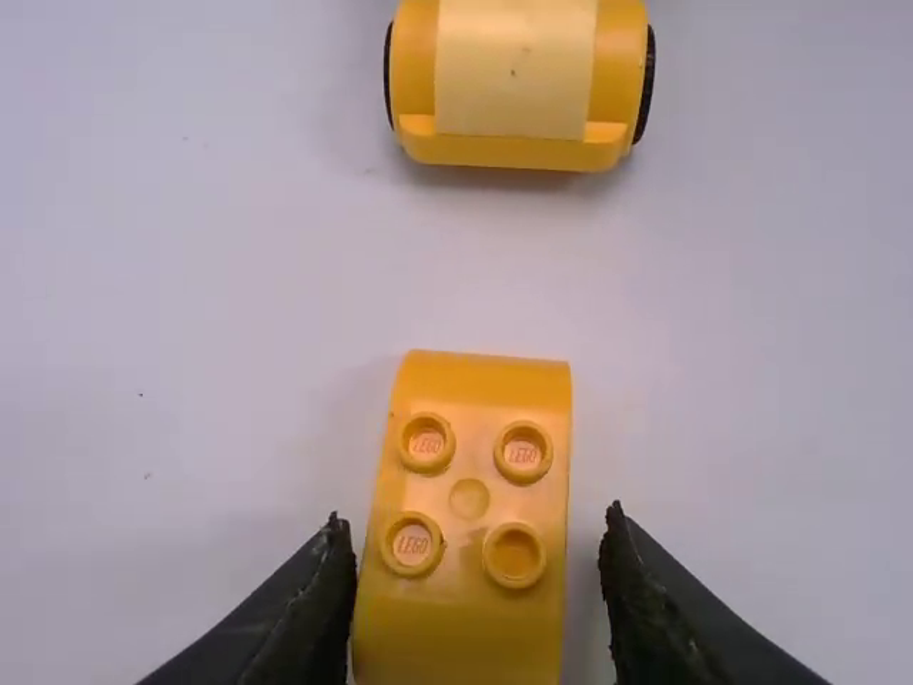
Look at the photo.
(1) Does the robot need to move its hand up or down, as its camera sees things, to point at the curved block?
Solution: up
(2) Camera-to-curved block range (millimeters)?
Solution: 87 millimeters
